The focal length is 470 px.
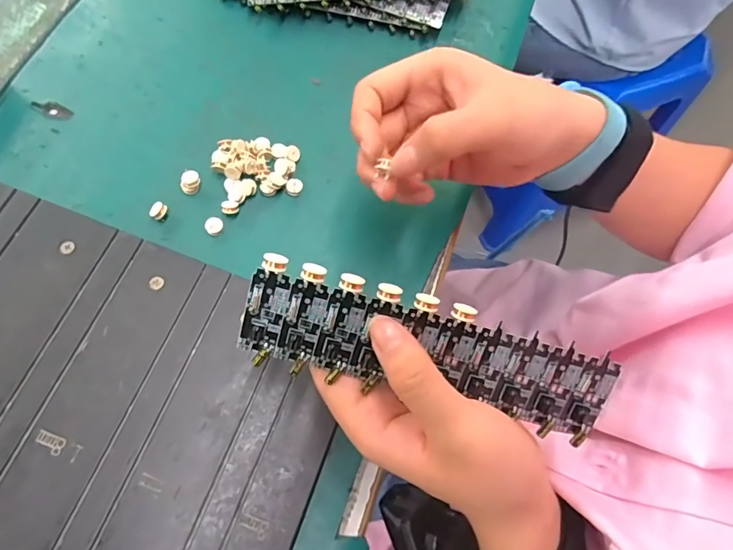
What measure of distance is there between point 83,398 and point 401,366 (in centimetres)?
15.8

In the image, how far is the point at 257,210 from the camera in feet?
0.938

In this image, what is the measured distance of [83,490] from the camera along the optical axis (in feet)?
0.683

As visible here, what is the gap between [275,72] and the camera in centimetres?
32.3

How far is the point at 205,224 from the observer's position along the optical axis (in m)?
0.274

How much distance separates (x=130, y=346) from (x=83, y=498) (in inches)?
2.77

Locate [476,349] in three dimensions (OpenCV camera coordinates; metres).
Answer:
(0.045, 0.031, 0.198)

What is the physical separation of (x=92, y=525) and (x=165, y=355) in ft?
0.260

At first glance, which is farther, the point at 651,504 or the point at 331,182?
the point at 331,182

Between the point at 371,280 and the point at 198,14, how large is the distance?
0.759ft

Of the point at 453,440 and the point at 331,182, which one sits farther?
the point at 331,182

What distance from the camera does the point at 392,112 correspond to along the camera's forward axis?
0.241 m

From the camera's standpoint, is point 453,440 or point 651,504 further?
point 651,504

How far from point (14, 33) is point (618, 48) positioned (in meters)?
0.706

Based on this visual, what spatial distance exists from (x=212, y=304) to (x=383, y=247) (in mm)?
113

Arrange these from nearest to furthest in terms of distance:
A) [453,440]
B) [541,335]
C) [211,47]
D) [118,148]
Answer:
[453,440] < [118,148] < [211,47] < [541,335]

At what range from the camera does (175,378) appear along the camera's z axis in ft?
0.759

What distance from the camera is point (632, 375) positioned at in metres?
0.249

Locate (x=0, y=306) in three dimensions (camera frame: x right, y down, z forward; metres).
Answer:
(-0.186, 0.016, 0.230)

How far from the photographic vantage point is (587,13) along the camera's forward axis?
2.119 ft

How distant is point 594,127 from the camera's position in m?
0.242

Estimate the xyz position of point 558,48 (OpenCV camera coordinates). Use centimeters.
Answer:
(27.5, -32.6, 68.8)

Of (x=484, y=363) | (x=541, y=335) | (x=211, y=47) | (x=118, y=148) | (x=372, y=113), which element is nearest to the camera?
(x=484, y=363)
